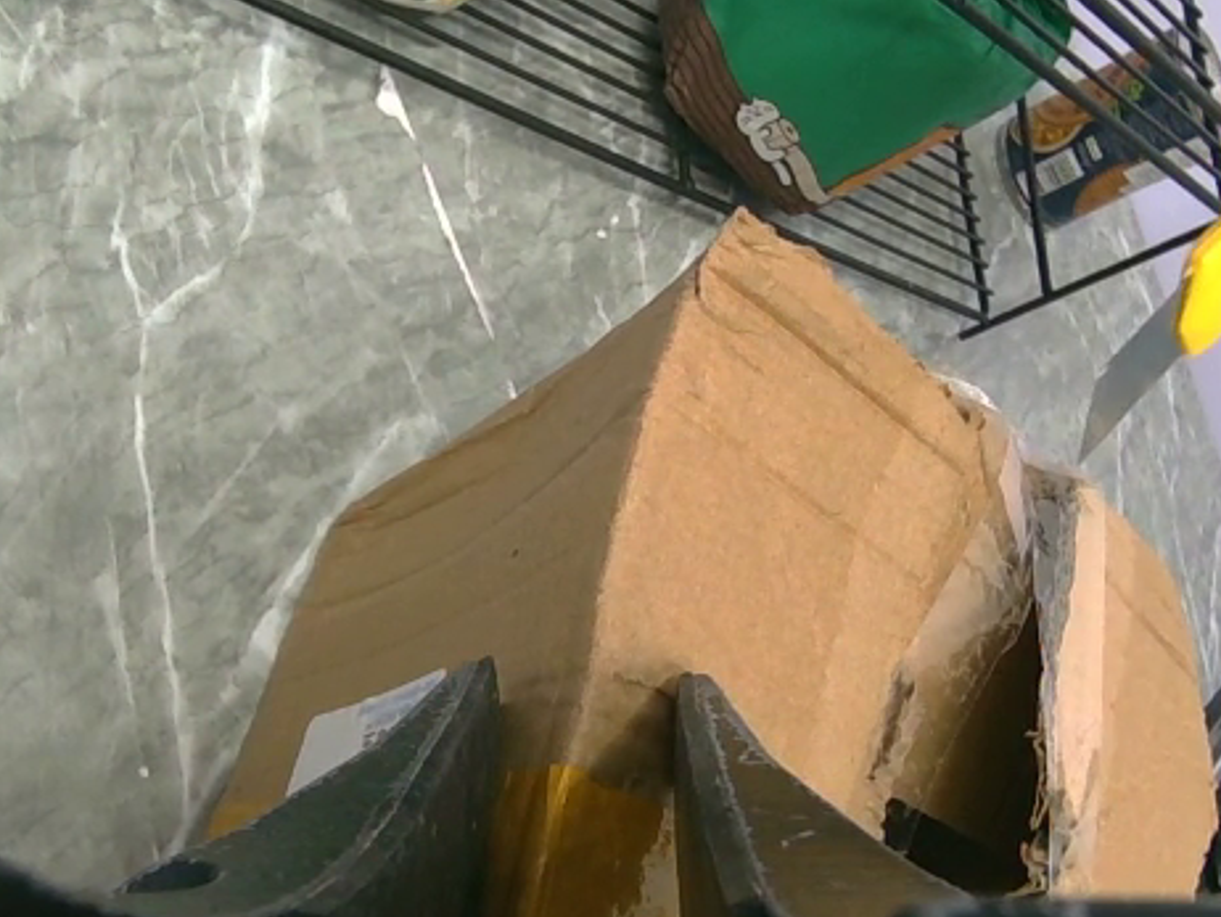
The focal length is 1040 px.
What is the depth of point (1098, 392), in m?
0.20
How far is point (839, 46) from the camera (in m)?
0.37
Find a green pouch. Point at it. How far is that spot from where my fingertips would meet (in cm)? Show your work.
Where the fingertips would meet: pixel (586, 695), depth ≈ 14.9 cm
Green pouch: pixel (870, 40), depth ≈ 36.2 cm
Forward = object depth - fingertip depth = 36.2 - 14.9 = 21.3 cm
Right of the fingertips ≈ 9.2 cm
Down from the fingertips ≈ -20.5 cm
Straight-line distance = √(forward² + right² + down²) = √(21.3² + 9.2² + (-20.5)²) = 31.0 cm
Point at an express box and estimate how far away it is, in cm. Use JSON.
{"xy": [738, 516], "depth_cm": 16.1}
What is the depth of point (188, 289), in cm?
29.1
